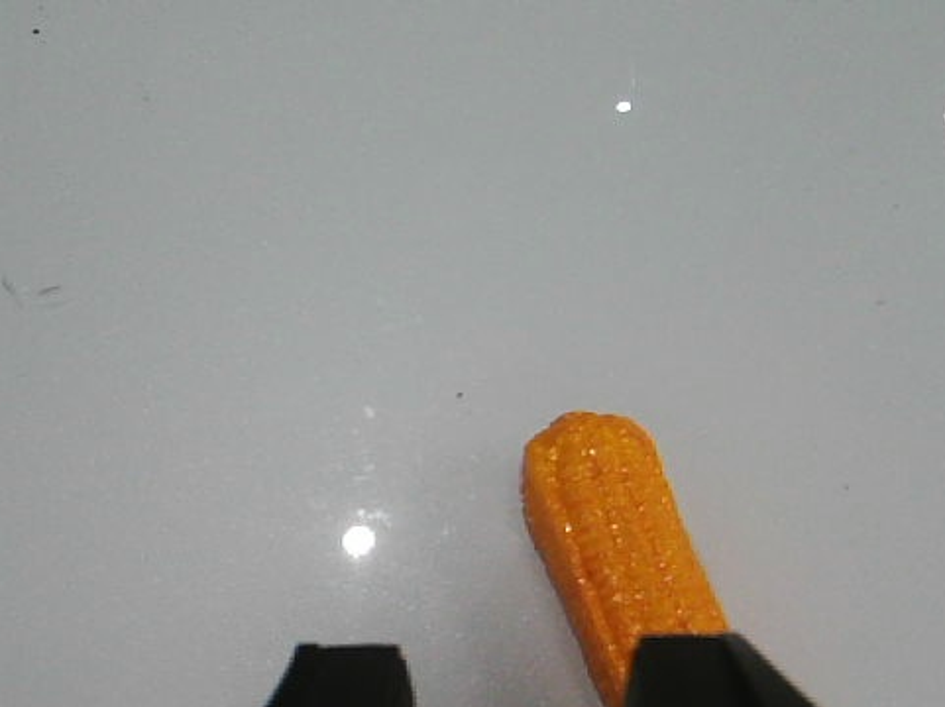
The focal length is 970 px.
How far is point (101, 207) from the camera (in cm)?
46.0
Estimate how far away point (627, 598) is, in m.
0.273
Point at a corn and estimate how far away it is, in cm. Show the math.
Location: (602, 511)
Edge pixels: (555, 584), (684, 531)
Size in the image = √((684 − 555)² + (584 − 531)²) = 139 px
Physical size ≈ 4.2 cm
Depth = focal length × physical size / size in the image = 970 × 4.2 / 139 = 29.3 cm
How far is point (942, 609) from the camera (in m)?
0.301
